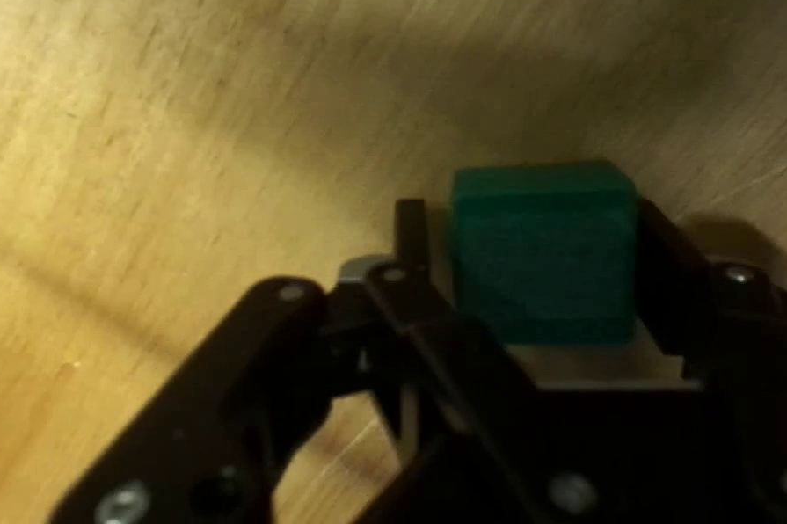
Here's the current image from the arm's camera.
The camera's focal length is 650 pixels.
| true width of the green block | 0.041 m |
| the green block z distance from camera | 0.147 m |
